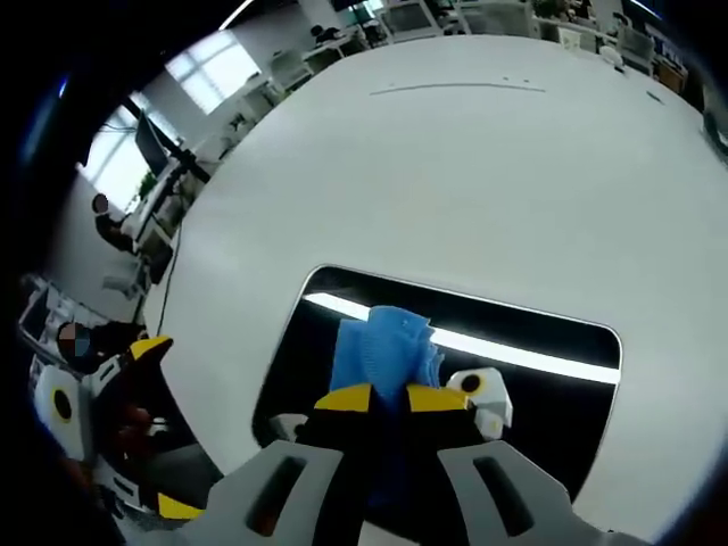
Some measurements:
As the crow flies, the blue cloth at (387, 347) to the table at (455, 160) is 0.180 m.
The blue cloth at (387, 347) appears at a camera distance of 0.111 m.
Of the two, the spot at pixel (491, 308) and the spot at pixel (504, 147), the one nearest the camera is the spot at pixel (491, 308).
From the look of it, the table at (455, 160) is 0.197 m from the camera.
The camera is separated from the spot at pixel (465, 273) by 0.150 m.
